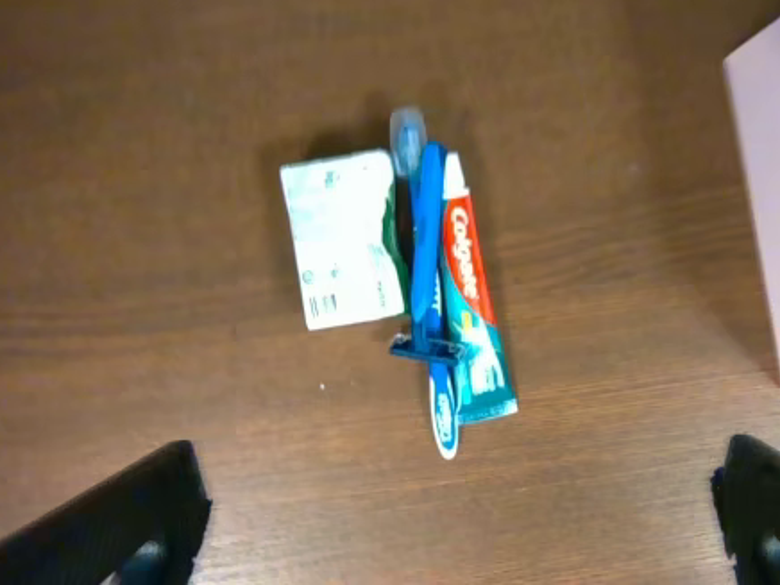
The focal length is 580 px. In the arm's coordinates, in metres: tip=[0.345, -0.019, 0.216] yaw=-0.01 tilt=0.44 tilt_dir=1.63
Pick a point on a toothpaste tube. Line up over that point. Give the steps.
Toothpaste tube: pixel (487, 399)
Where the gripper would land: (478, 325)
Offset right in the image ≈ 0.004 m
Offset up in the image ≈ -0.042 m
Image right, in the arm's axes = (cos(yaw), sin(yaw)) = (cos(-0.01), sin(-0.01)) = (1.000, -0.010)
Image up, in the arm's axes = (-sin(yaw), cos(yaw)) = (0.010, 1.000)
Move = offset right × image right + offset up × image up = 0.004 × (1.000, -0.010) + (-0.042) × (0.010, 1.000) = (0.004, -0.042) m
Goal = tip + move = (0.345, -0.019) + (0.004, -0.042) = (0.349, -0.061) m
Length of the move = √(0.004² + (-0.042)²) = 0.042 m
Lined up before the move (within 0.02 m)? 0.042 ≥ 0.02, so no
